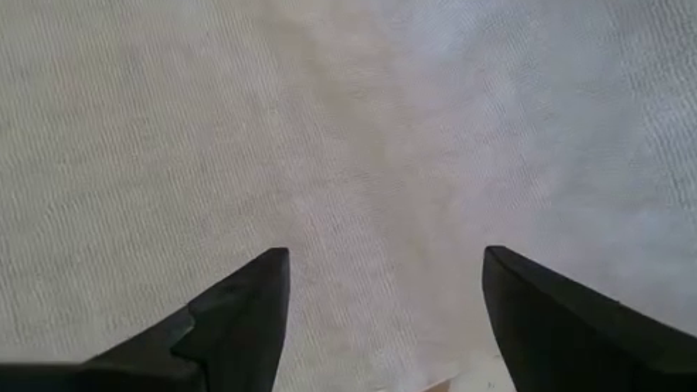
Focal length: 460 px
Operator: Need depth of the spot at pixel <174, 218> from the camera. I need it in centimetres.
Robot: roughly 19.1 centimetres
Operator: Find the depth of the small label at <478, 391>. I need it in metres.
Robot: roughly 0.217 metres
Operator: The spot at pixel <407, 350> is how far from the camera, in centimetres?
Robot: roughly 21.1 centimetres
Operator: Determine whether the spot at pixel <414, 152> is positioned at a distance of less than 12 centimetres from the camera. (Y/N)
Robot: N
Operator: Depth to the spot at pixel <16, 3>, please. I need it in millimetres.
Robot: roughly 190 millimetres
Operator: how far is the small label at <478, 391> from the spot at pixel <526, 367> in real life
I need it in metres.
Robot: roughly 0.146 metres
